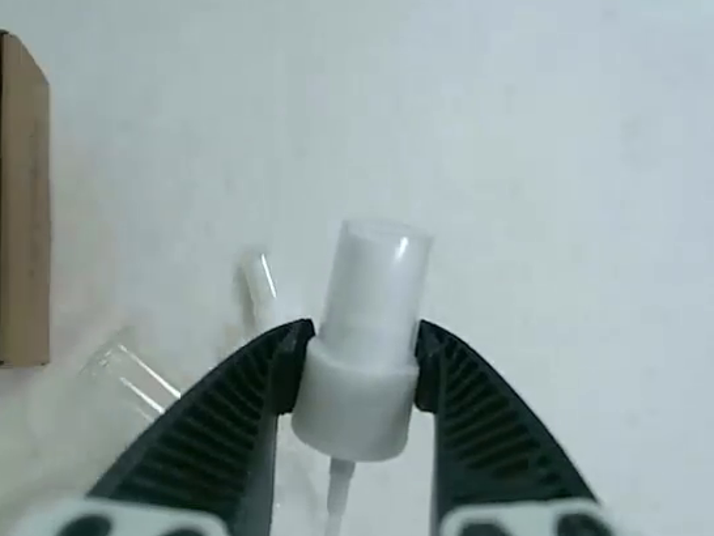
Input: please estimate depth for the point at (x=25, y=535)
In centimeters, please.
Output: 7.4 cm.
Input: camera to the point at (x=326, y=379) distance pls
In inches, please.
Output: 4.9 in.
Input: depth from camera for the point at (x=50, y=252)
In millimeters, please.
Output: 314 mm.
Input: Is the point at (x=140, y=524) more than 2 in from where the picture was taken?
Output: Yes.
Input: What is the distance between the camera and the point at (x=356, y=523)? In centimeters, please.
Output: 31.4 cm.
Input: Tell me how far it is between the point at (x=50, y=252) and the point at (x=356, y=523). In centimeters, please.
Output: 21.4 cm.
